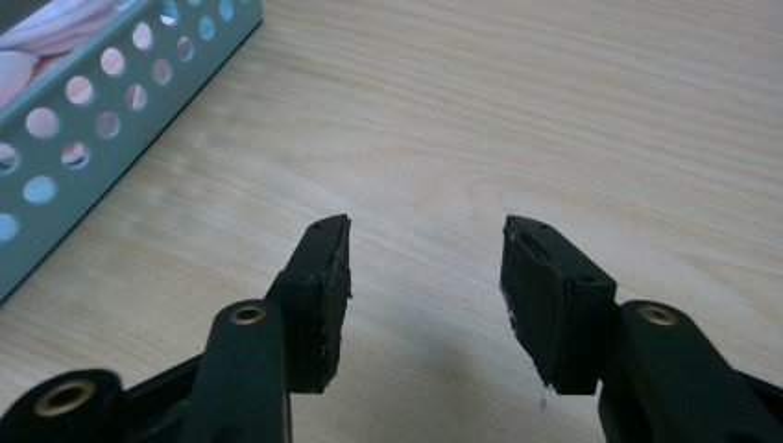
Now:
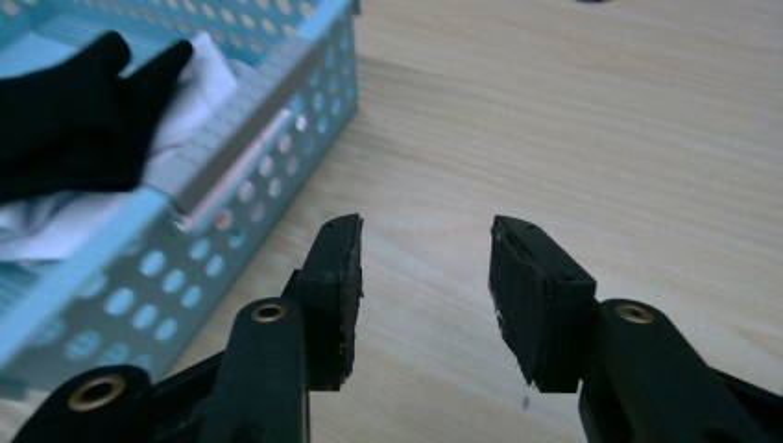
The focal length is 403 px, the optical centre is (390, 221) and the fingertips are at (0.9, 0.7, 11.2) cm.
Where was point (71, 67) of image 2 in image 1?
out of view
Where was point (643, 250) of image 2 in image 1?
[585, 173]
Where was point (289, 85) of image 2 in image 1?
out of view
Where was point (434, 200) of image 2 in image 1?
[347, 121]
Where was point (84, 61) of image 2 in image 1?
out of view
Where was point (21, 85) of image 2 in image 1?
out of view
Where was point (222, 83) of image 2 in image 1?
out of view
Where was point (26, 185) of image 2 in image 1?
out of view
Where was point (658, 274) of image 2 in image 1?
[600, 199]
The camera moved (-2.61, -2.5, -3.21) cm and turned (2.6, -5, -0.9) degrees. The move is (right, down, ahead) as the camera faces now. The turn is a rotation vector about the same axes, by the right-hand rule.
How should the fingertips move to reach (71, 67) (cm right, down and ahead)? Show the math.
Match in image 1: out of view, so can't triangulate
Depth ≈ 20.0 cm
Right of the camera ≈ -16.0 cm
Down from the camera ≈ -7.7 cm
Offset = (right, down, depth) - fingertips = (-16.0, -7.7, 20.0) - (0.9, 0.7, 11.2) = (-16.9, -8.4, 8.8) cm
Between the fingers? no
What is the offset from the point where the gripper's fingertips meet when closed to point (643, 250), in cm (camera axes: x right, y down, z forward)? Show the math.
Match in image 1: (585, 173)
Lens distortion: small
With the camera's turn undone = (585, 173) rotated by (-2.6, 5, 0.9) degrees = (630, 193)
Parallax in y = 193 - 250 = -57 px
Pixels from centre = 193 - 221 = -28 px
Depth = (focal length · move down - pixels from centre · move ahead) / parallax = (403 · (-2.5) - (-28) · (-3.21)) / (-57) = (-1007.5 - 89.88) / (-57) = -1097.38 / (-57) = 19.3 cm
Right of the camera = (x - centre x) · depth / focal length = (643 - 390) · 19.3 / 403 = 12.1 cm
Down from the camera = (y - centre y) · depth / focal length = (250 - 221) · 19.3 / 403 = 1.4 cm
Offset = (right, down, depth) - fingertips = (12.1, 1.4, 19.3) - (0.9, 0.7, 11.2) = (11.2, 0.7, 8.1) cm
Between the fingers? no
